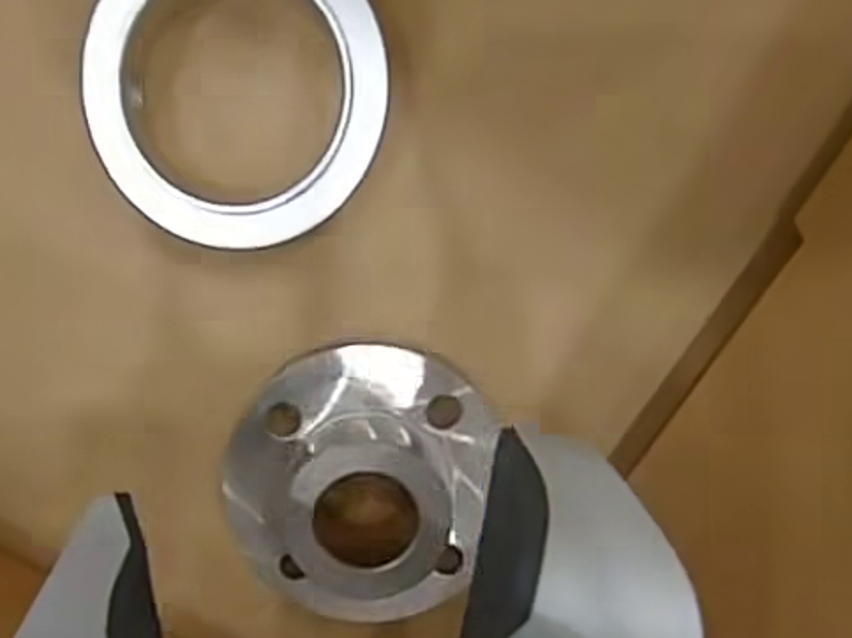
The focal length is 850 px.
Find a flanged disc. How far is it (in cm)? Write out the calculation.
Pixel: (351, 511)
Opposite edges: (330, 615), (380, 345)
Size in pixels = √((380 - 330)² + (615 - 345)²) = 275 px
Actual size ≈ 5.8 cm
Depth = focal length · actual size / size in pixels = 850 · 5.8 / 275 = 17.9 cm
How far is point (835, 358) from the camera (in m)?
0.145
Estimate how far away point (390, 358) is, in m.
0.168
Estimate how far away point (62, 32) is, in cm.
15.6
